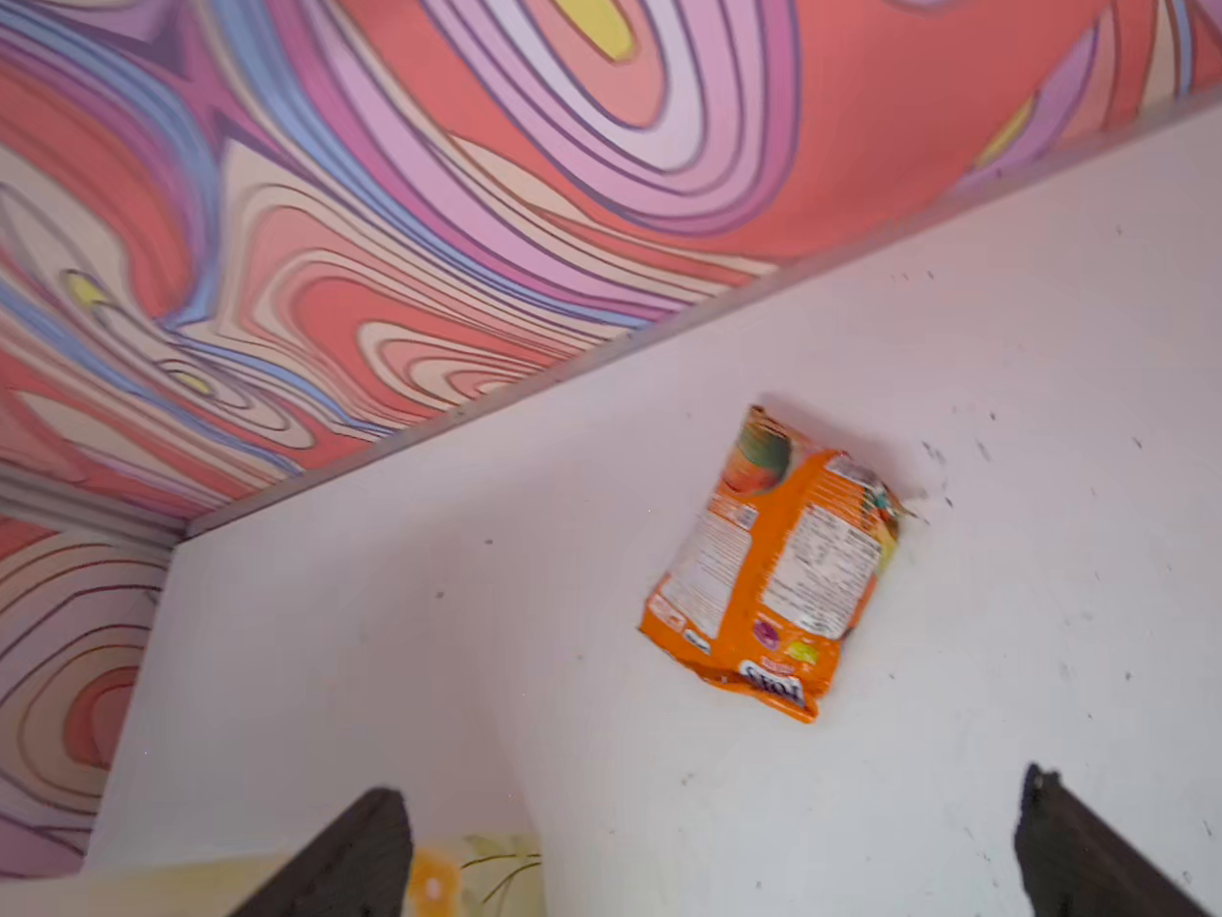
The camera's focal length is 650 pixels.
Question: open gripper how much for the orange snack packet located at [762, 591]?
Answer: 0.110 m.

